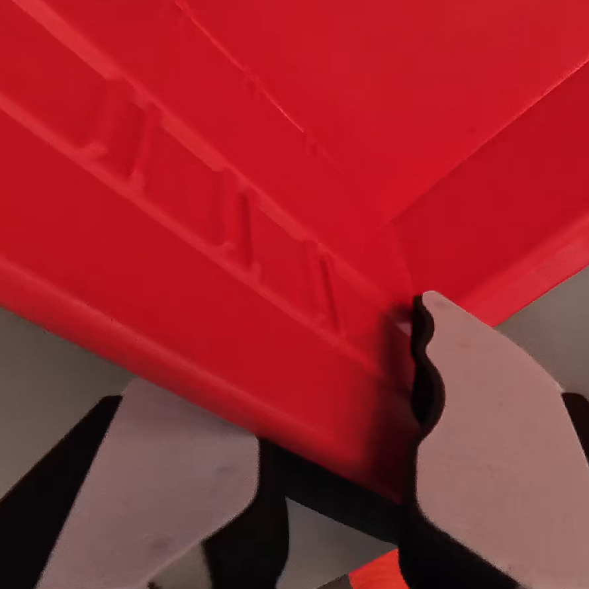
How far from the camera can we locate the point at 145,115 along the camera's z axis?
0.327 feet

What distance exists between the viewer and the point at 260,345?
89mm

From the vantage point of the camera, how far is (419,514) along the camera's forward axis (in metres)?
0.07

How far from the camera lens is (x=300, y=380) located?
3.61 inches

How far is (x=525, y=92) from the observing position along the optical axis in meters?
0.16

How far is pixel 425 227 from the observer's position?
169mm

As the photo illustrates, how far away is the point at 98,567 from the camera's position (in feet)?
0.22

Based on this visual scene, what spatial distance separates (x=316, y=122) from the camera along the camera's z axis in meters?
0.16
